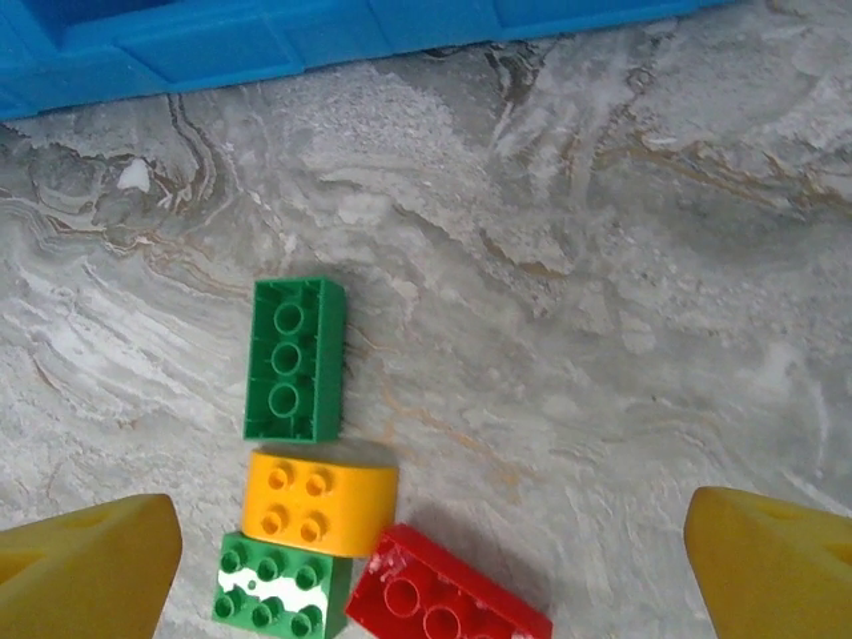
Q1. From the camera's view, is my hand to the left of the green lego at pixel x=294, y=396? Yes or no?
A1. No

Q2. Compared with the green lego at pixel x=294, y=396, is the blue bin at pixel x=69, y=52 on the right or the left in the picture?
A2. Left

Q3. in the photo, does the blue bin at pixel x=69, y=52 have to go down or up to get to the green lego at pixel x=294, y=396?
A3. Down

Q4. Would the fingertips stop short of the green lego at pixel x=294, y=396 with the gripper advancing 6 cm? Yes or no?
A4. Yes

